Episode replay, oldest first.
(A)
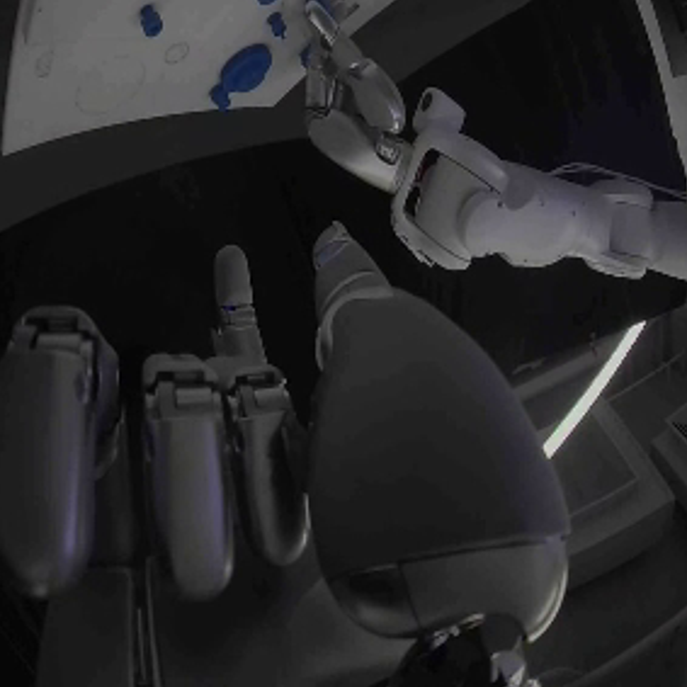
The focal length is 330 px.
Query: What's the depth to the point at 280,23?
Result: The point at 280,23 sits about 0.220 meters away.
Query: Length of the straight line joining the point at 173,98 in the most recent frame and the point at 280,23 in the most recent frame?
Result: Straight line: 0.118 meters.
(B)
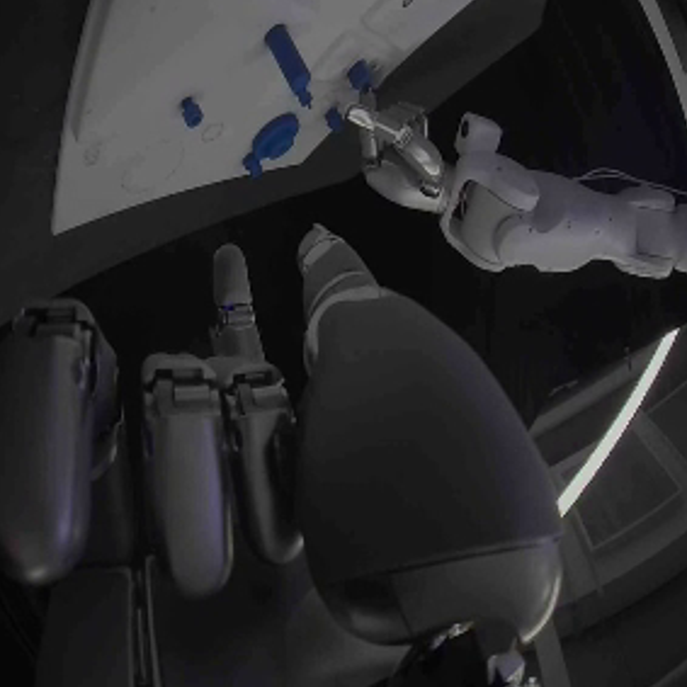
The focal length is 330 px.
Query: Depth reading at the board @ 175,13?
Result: About 0.105 meters.
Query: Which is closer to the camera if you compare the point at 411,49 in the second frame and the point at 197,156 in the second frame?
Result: The point at 197,156 in the second frame, I think.
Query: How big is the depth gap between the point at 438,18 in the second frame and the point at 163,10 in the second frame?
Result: 0.165 meters farther.
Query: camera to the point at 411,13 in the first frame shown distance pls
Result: Estimated at 0.344 meters.
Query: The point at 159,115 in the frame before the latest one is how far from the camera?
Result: I'd say 0.262 meters.
